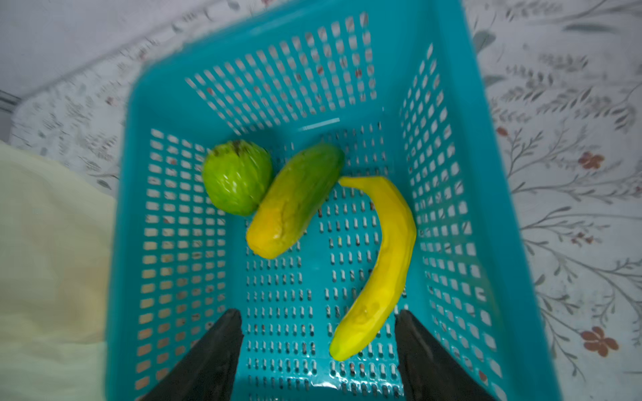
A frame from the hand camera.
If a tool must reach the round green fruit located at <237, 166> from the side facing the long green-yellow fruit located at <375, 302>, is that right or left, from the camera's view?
right
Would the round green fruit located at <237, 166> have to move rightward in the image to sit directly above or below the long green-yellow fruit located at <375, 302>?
yes
